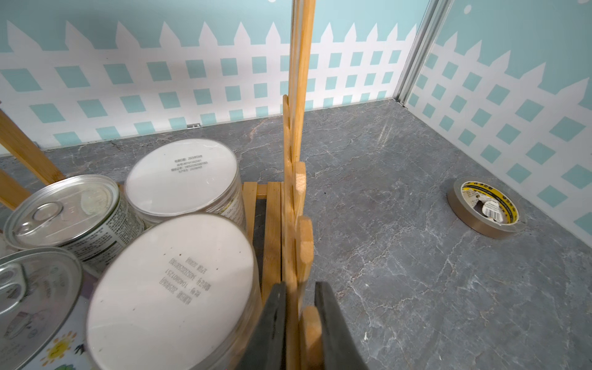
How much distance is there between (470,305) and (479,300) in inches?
0.61

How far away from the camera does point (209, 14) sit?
1.125 feet

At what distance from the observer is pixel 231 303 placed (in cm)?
10.8

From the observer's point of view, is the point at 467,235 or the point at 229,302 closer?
the point at 229,302

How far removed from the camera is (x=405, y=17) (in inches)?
19.05

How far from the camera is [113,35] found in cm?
31.4

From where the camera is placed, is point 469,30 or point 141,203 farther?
point 469,30

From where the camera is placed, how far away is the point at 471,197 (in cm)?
32.9

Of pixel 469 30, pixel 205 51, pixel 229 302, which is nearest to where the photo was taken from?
pixel 229 302

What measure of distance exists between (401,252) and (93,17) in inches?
20.82

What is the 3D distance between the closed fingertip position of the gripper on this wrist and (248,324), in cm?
3.8

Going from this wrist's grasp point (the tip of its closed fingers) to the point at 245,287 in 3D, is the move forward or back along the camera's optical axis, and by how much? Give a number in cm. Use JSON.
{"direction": "forward", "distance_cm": 1.8}

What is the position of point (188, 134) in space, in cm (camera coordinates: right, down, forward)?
(-21.2, -8.0, 39.4)

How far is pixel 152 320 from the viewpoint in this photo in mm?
100

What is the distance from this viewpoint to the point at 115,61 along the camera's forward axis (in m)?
0.334

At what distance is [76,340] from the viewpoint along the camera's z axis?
4.65 inches

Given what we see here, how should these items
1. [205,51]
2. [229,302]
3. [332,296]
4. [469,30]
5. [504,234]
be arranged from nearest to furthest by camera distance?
[332,296], [229,302], [504,234], [205,51], [469,30]

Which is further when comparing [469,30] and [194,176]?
[469,30]

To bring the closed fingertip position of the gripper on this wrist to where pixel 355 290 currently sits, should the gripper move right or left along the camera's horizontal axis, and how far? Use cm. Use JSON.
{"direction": "right", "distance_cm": 6.4}

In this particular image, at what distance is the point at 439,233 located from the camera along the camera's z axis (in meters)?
0.299

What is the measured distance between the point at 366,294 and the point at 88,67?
1.668 feet

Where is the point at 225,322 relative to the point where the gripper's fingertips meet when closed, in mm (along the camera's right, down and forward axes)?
(-37, 16, 7)

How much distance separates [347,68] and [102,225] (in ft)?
1.737

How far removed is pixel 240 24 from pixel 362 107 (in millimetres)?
326

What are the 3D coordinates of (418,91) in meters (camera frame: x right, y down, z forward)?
(0.339, -0.233, 0.588)

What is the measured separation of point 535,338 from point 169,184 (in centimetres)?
39.1

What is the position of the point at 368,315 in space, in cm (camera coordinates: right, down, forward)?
(7.5, 13.8, 22.2)
